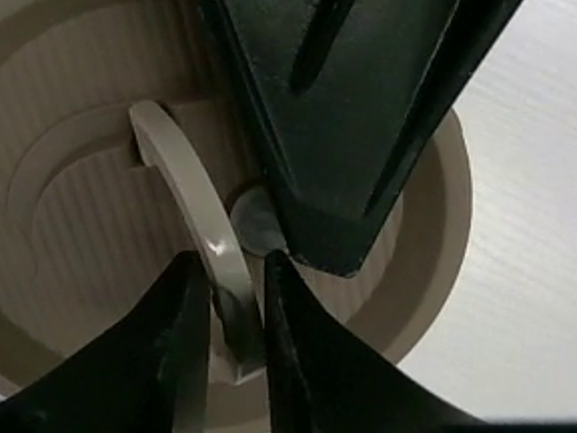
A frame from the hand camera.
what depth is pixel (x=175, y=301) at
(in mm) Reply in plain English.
Close to 116 mm.
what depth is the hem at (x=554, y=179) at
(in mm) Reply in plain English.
This photo doesn't show any hem.
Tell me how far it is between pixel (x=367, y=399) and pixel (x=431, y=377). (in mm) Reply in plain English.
304 mm or so.
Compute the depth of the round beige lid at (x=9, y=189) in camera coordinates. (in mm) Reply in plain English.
Estimated at 141 mm.
